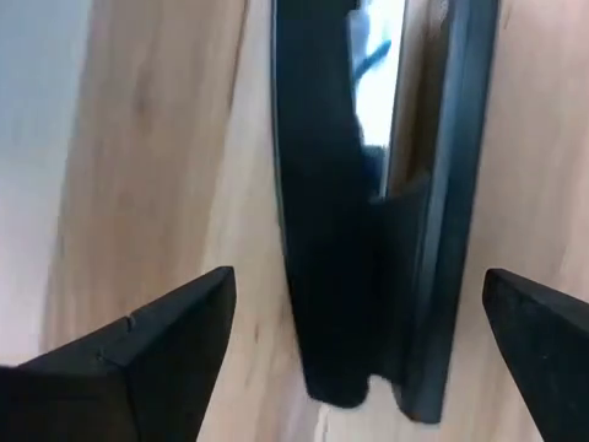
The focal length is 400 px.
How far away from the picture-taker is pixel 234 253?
0.122 metres

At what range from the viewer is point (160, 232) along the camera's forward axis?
12.2 centimetres

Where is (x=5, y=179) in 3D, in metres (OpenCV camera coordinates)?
(-0.084, -0.012, 0.122)

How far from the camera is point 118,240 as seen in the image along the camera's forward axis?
12.3 cm

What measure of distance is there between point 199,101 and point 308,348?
81 millimetres

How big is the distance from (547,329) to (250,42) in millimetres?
107

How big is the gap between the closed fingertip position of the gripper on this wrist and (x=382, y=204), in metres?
0.025

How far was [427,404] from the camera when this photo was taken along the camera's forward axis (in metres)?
0.090

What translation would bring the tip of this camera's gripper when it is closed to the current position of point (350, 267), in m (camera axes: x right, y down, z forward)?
(-0.002, -0.007, 0.007)

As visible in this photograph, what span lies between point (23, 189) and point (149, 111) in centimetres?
4.3

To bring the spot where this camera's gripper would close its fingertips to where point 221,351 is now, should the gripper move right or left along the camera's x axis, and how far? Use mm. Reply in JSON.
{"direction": "left", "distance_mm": 36}

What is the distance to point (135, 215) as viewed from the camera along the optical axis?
12.2 centimetres

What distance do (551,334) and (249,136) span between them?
0.302ft

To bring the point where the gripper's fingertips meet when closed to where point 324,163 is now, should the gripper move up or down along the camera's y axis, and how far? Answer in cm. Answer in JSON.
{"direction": "up", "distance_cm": 3.7}

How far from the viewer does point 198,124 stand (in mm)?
120

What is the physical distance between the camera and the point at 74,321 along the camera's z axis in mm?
124

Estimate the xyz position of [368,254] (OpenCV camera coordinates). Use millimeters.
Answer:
(22, 10, 114)

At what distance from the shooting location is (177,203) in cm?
12.1

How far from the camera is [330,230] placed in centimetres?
11.6

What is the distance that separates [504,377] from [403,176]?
73 mm

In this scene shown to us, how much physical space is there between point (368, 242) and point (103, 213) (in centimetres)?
7.9

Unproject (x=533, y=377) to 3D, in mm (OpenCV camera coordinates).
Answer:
(52, 34, 82)
